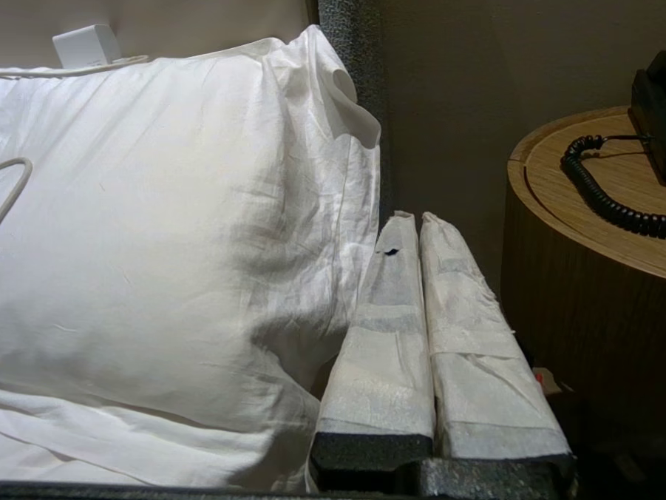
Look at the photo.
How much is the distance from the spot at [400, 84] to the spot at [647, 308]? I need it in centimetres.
Roughly 51.3 centimetres in a straight line.
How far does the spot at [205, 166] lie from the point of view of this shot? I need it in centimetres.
38.5 centimetres or so.
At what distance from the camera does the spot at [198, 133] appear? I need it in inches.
The depth is 16.3 inches.
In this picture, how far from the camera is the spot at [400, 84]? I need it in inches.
28.8 inches from the camera.
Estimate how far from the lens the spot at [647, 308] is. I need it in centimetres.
I'd estimate 33.2 centimetres.
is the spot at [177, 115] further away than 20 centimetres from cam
yes
